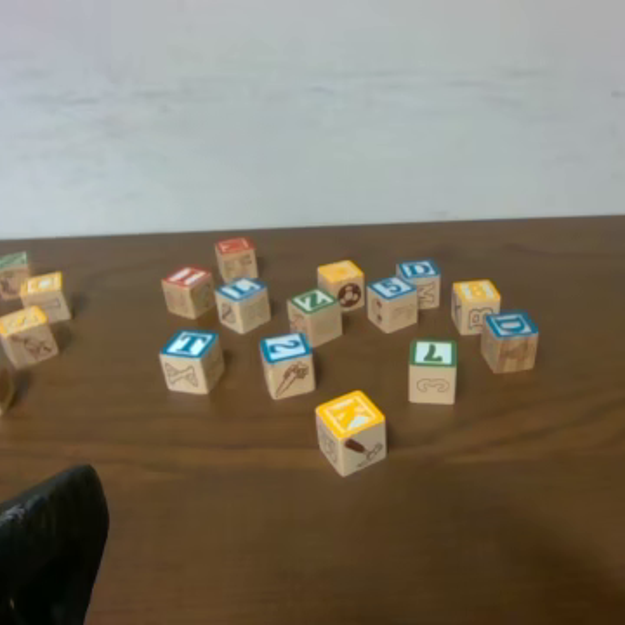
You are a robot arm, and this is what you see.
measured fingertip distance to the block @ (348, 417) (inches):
8
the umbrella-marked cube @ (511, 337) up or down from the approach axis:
down
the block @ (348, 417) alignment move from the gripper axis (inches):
1 to the left, then 4 down
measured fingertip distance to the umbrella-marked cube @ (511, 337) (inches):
12
